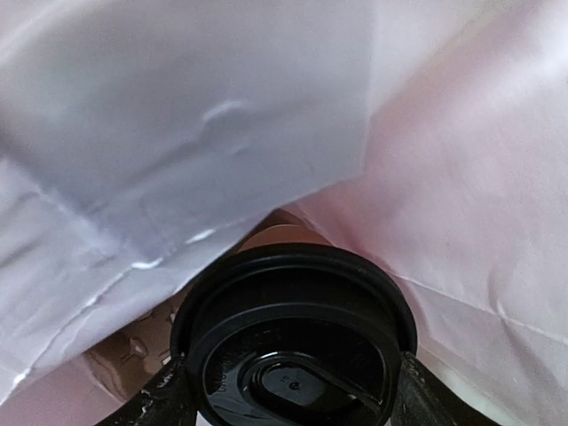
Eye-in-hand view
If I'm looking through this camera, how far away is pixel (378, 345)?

78 millimeters.

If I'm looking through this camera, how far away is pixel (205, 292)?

89 millimeters.

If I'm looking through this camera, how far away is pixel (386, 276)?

90 millimeters.

